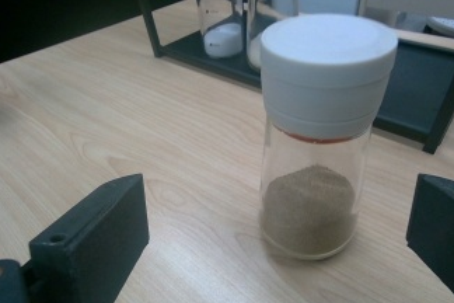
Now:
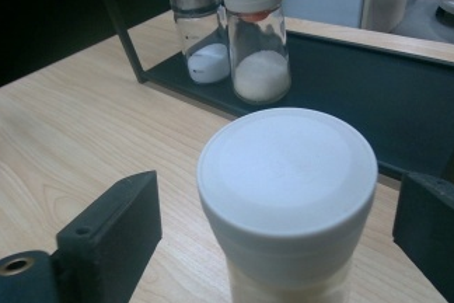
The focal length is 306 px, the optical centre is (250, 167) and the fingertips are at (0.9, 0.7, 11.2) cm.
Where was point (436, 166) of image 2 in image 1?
[426, 122]
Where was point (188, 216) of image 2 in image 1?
[209, 157]
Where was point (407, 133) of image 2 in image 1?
[401, 97]
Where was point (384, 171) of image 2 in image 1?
[382, 124]
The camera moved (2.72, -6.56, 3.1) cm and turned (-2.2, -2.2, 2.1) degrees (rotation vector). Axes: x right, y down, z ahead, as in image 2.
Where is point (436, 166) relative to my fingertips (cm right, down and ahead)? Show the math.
Same point in image 1: (426, 122)
Lens distortion: small
Without the rotation = (426, 122) rotated by (2.2, 2.2, -2.1) degrees = (441, 102)
Parallax in y = 102 - 166 = -64 px
Pixels from centre = 102 - 167 = -65 px
Depth = (focal length * move down - pixels from centre * move ahead) / parallax = (306 * (-6.56) - (-65) * 3.1) / (-64) = (-2007.36 - (-201.5)) / (-64) = -1805.86 / (-64) = 28.2 cm
Right of the camera ~ 17.3 cm
Down from the camera ~ -0.1 cm
From the fingertips = (right, down, depth) - fingertips = (17.3, -0.1, 28.2) - (0.9, 0.7, 11.2) = (16.4, -0.8, 17.0) cm
If I closed now, would that point be between the fingertips? no
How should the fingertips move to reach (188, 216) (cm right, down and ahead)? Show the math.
Same point in image 1: (209, 157)
Lens distortion: small
Without the rotation = (209, 157) rotated by (2.2, 2.2, -2.1) degrees = (220, 147)
Parallax in y = 147 - 216 = -69 px
Pixels from centre = 147 - 167 = -20 px
Depth = (focal length * move down - pixels from centre * move ahead) / parallax = (306 * (-6.56) - (-20) * 3.1) / (-69) = (-2007.36 - (-62)) / (-69) = -1945.36 / (-69) = 28.2 cm
Right of the camera = (x - centre x) * depth / focal length = (188 - 250) * 28.2 / 306 = -5.7 cm
Down from the camera = (y - centre y) * depth / focal length = (216 - 167) * 28.2 / 306 = 4.5 cm
From the fingertips = (right, down, depth) - fingertips = (-5.7, 4.5, 28.2) - (0.9, 0.7, 11.2) = (-6.6, 3.8, 17.0) cm
If I closed now, would that point be between the fingertips? no
